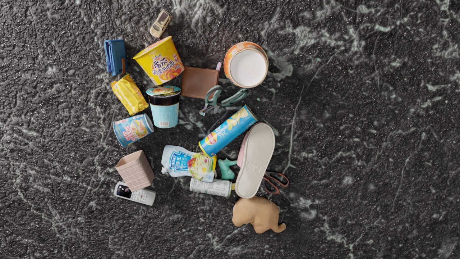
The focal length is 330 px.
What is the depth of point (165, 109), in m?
1.036
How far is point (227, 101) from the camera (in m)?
1.067
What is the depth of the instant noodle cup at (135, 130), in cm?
111.6
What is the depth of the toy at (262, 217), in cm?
122.5
